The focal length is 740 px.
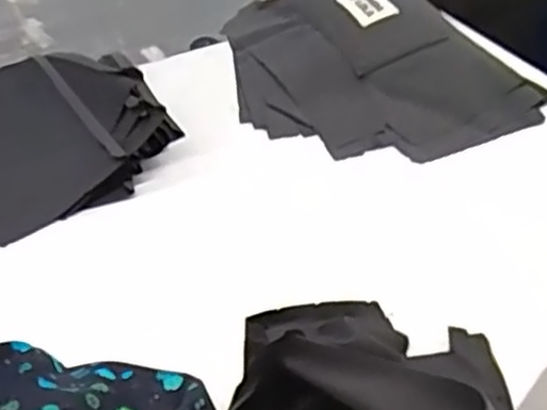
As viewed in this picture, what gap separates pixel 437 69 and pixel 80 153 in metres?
0.286

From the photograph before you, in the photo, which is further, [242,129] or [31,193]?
[242,129]

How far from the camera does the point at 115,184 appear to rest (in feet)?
1.714

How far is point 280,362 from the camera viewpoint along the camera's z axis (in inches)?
14.37

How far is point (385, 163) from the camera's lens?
21.90 inches

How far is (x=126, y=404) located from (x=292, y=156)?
291mm

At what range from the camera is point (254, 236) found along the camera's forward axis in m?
0.559

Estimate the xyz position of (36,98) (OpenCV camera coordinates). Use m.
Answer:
(-0.192, -0.086, 0.595)

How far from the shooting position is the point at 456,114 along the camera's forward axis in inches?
23.00

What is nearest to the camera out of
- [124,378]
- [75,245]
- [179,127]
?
[124,378]

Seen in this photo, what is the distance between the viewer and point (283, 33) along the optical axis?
0.668 m

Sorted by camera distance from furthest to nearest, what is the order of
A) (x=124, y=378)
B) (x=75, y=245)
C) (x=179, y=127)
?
(x=179, y=127)
(x=75, y=245)
(x=124, y=378)

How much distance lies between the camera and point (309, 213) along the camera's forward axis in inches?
22.10

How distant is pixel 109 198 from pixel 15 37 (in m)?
0.379

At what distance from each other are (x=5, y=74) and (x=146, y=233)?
0.702 ft

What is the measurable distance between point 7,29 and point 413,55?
44.7 centimetres

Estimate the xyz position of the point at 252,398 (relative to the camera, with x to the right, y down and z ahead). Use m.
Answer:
(-0.010, 0.097, 0.364)

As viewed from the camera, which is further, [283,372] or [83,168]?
[83,168]

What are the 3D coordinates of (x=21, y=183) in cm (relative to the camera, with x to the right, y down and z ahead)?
(-18.3, -1.6, 52.7)

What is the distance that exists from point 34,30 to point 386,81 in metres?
0.420

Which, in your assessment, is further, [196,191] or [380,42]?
[380,42]

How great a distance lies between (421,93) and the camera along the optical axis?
601 millimetres

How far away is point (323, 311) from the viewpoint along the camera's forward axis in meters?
0.412
